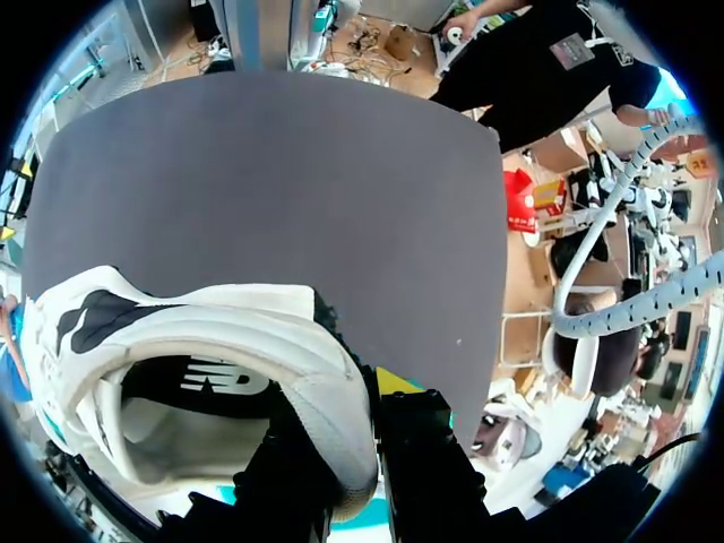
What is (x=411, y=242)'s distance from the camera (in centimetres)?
43.9

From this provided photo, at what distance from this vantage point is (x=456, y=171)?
0.469m

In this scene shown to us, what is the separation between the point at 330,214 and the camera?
0.403 metres

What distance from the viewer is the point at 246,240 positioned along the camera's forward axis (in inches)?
14.46

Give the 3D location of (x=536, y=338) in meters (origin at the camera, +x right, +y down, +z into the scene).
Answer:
(1.476, 0.516, 1.556)

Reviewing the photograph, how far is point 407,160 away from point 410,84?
1459 mm

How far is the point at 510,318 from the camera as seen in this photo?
146.1cm

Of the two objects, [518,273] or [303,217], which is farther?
[518,273]

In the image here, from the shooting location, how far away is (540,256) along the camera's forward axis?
1454 millimetres

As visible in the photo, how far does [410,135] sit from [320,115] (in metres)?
0.193

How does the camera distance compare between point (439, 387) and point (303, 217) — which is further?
point (439, 387)

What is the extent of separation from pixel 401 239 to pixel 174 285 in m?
0.426

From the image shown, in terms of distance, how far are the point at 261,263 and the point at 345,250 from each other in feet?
0.473

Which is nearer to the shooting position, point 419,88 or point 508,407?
point 508,407

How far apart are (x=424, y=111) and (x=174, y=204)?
0.574 meters

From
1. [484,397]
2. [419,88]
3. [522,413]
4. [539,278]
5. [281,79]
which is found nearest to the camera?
[281,79]

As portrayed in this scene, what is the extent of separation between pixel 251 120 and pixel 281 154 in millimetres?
111

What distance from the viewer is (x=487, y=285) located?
0.486 meters

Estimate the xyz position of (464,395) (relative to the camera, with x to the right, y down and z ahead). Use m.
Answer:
(0.244, 0.278, 0.475)

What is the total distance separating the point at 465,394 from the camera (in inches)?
18.75

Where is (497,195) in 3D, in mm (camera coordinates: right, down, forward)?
(340, -203, 500)

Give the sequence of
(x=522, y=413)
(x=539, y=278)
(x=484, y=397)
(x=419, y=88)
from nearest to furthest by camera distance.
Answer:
(x=484, y=397) < (x=522, y=413) < (x=419, y=88) < (x=539, y=278)

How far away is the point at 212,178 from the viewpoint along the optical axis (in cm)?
34.9
